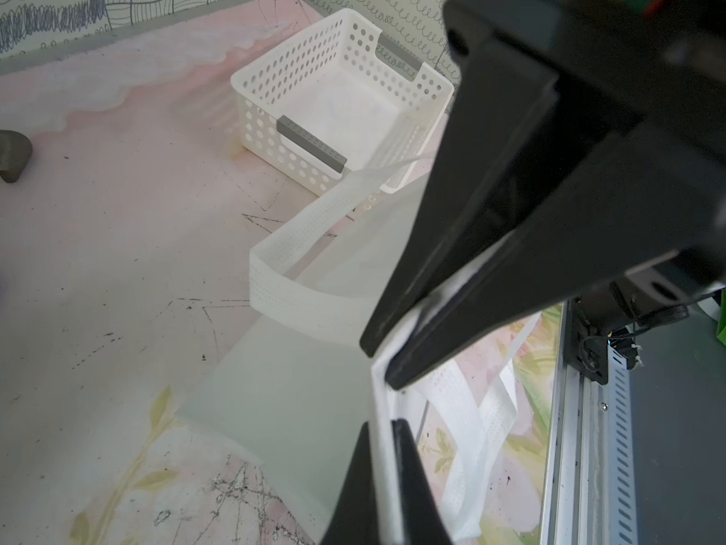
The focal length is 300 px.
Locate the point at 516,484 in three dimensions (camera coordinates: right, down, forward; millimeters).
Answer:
(165, 212, 321)

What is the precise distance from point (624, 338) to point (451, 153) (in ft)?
1.795

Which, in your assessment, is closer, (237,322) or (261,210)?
(237,322)

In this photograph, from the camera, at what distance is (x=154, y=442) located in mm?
247

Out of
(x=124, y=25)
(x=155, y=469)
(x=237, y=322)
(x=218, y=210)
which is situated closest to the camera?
(x=155, y=469)

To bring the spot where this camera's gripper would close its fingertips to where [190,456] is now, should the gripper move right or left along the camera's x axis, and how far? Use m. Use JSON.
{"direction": "left", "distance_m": 0.139}

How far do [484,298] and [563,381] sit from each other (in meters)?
0.436

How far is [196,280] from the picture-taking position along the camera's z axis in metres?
0.307

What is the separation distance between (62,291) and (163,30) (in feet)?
1.220

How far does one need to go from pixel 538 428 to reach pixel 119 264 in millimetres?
474

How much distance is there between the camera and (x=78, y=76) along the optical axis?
36.2cm

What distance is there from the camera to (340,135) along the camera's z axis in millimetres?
464

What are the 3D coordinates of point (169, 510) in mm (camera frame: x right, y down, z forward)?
(-138, 160, 233)

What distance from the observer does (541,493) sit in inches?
12.83

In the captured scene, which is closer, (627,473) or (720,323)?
(627,473)

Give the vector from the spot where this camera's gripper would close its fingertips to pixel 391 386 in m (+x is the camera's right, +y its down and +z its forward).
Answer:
(0.002, -0.018, -0.009)

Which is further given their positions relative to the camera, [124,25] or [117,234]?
[124,25]

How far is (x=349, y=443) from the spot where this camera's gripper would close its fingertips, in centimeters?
18.3

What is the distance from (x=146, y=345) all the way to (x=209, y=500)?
0.127 meters

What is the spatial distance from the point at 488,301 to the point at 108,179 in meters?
0.393

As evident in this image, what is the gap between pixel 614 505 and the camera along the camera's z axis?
1.129ft

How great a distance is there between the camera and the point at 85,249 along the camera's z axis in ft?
0.947

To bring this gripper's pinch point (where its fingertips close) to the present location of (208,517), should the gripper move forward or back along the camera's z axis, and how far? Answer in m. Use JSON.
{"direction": "forward", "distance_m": 0.142}

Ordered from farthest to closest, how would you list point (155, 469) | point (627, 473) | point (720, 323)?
point (720, 323) > point (627, 473) > point (155, 469)

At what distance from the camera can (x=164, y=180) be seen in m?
0.342

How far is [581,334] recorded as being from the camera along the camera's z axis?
438 mm

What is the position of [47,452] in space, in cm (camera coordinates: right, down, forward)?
(-21.6, 11.5, 22.8)
